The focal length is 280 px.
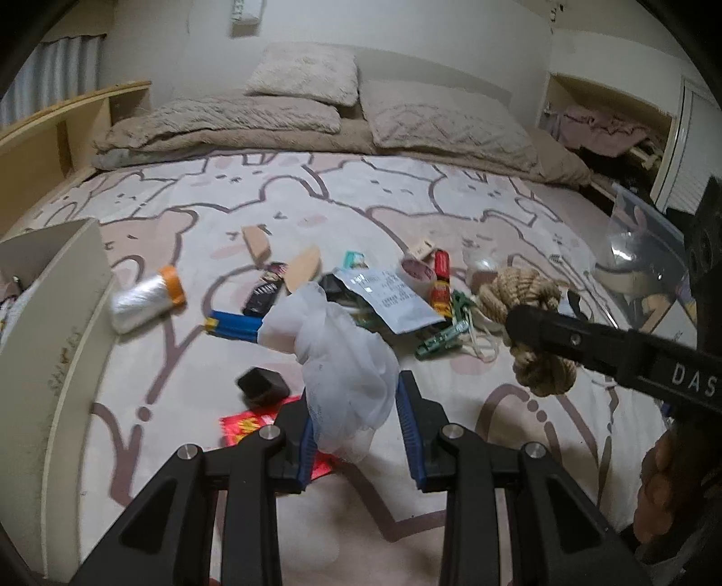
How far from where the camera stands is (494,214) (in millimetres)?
526

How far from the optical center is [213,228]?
0.368 metres

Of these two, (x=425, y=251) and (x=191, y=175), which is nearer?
(x=425, y=251)

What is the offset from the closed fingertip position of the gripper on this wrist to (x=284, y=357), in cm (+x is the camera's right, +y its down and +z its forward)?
(-6.1, 0.6, 9.4)

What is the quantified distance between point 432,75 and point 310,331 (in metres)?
1.372

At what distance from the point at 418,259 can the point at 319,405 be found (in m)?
0.247

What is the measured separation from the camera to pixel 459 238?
42.3 cm

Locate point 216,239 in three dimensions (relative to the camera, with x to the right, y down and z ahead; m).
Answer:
(-0.200, -0.099, 0.347)

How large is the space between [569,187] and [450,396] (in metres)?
1.276

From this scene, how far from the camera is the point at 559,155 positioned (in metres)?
0.831

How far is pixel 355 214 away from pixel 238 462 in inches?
16.30

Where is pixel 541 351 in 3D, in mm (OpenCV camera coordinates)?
(81, 19, 102)

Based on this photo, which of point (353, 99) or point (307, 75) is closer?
point (307, 75)

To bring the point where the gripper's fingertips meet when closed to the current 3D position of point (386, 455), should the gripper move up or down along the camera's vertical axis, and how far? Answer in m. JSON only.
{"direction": "down", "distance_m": 0.067}

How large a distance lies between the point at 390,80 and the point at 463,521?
123.4cm

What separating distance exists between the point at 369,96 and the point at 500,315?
3.372ft

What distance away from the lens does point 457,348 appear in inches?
9.81

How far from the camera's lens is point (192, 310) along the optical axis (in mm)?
248

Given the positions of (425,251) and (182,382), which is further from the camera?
(425,251)

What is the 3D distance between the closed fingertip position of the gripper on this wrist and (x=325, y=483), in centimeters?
8.4

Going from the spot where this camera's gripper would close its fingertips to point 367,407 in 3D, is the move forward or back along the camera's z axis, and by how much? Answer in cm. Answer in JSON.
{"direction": "back", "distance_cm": 4.1}

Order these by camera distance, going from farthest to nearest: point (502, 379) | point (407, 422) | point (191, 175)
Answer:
1. point (191, 175)
2. point (502, 379)
3. point (407, 422)

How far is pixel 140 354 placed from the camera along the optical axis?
19.8 cm

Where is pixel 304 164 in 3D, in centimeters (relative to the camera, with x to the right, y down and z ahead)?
(-12.5, -33.7, 57.5)

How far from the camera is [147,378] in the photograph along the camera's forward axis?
0.183 m

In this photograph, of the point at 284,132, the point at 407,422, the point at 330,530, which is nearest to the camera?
the point at 407,422

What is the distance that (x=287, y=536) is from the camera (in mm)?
123
